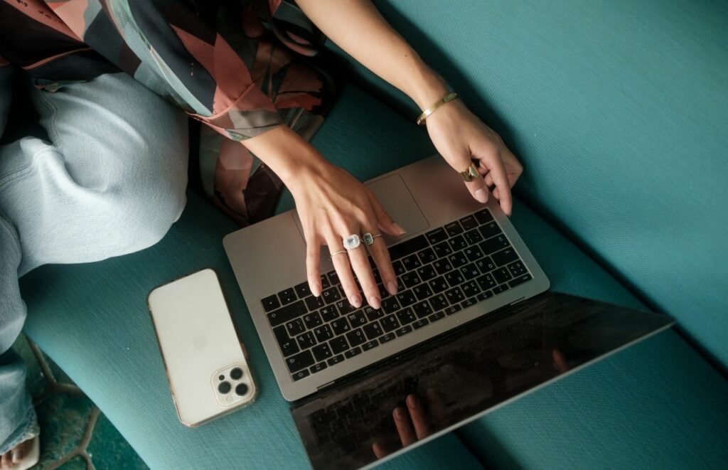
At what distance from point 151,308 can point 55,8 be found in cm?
43

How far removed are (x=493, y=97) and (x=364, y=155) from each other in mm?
238

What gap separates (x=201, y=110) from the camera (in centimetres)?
70

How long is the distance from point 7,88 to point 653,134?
2.97 ft

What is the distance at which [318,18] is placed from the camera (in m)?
0.79

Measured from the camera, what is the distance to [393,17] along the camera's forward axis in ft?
2.61

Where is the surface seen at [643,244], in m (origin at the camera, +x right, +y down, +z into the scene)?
(0.40, 0.01, 0.73)

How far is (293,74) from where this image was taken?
0.87 metres

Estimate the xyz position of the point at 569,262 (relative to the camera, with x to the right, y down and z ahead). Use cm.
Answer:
(32, 4, 81)

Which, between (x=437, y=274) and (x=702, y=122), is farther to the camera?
(x=437, y=274)

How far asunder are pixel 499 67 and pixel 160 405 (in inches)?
26.1

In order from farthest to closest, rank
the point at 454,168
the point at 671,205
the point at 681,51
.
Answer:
the point at 454,168, the point at 671,205, the point at 681,51

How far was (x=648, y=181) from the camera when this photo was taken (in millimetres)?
654

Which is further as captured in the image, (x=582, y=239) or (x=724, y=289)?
(x=582, y=239)

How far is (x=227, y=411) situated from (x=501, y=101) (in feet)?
1.92

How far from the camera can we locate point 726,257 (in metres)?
0.64

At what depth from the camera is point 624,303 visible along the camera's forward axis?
790mm

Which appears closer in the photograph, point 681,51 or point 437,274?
point 681,51

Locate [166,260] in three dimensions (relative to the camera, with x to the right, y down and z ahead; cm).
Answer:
(-31, 4, 81)

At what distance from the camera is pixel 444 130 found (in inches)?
29.6

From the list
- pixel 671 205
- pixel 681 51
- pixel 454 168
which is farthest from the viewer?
pixel 454 168

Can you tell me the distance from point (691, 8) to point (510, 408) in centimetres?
55

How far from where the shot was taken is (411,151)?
89 cm
